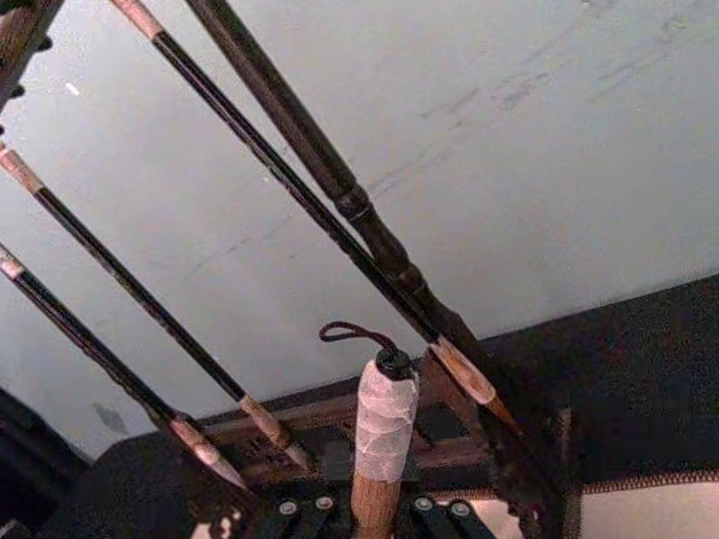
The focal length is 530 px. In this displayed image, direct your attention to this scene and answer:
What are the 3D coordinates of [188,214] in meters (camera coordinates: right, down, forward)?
(-0.155, -0.049, 0.474)

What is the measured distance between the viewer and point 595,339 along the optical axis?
0.362m

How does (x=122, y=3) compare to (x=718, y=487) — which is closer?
(x=122, y=3)

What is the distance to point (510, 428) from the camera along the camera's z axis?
236mm

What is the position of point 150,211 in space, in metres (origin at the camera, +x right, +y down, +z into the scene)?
(-0.195, -0.054, 0.487)

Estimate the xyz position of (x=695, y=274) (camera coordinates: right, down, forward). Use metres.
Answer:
(0.221, 0.004, 0.351)

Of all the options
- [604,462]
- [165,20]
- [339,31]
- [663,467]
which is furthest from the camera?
[165,20]

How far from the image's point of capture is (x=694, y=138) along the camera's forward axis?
304 millimetres

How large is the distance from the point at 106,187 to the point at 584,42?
0.411 m

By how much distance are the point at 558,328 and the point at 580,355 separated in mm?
38

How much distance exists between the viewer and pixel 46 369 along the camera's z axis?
0.776 metres

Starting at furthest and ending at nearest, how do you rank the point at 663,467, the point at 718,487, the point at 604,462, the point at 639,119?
the point at 639,119
the point at 604,462
the point at 663,467
the point at 718,487

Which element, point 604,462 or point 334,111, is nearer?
point 604,462

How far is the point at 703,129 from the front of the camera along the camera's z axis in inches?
11.79

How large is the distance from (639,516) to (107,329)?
59.9 cm

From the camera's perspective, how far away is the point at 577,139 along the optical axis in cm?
32.5

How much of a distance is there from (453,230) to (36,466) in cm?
88.1

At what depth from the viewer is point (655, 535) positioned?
0.238 meters

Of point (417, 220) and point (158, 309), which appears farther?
point (417, 220)

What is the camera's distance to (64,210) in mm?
260

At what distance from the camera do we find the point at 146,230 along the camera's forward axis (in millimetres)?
507

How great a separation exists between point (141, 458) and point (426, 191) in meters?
0.587

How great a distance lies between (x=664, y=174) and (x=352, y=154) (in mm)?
199
